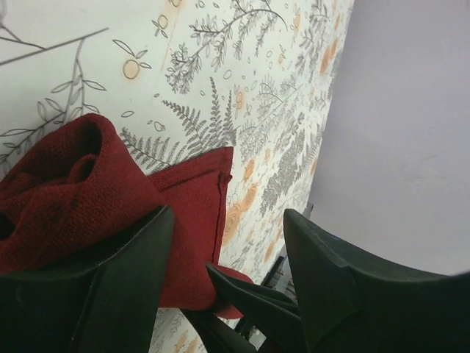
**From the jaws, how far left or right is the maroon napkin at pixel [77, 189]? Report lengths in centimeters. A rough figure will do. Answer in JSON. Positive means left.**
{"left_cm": 5}

